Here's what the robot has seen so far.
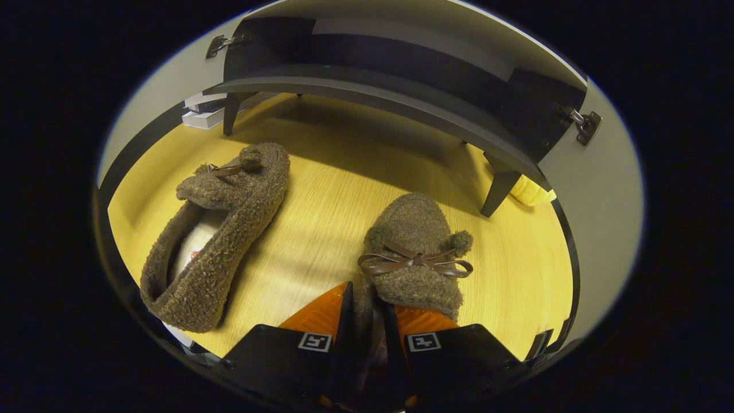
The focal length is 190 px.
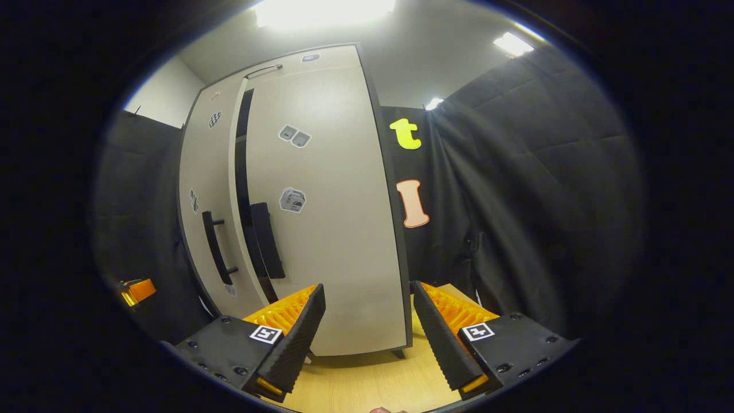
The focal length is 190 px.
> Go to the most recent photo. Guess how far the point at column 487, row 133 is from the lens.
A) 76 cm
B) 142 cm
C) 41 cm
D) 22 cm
A) 76 cm
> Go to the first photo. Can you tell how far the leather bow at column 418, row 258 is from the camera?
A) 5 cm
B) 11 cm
B) 11 cm
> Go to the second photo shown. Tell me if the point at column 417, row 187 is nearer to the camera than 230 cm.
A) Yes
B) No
A) Yes
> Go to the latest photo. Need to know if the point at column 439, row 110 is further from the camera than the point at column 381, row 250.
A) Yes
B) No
A) Yes
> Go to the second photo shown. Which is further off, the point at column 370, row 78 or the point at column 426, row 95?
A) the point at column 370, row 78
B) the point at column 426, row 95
B) the point at column 426, row 95
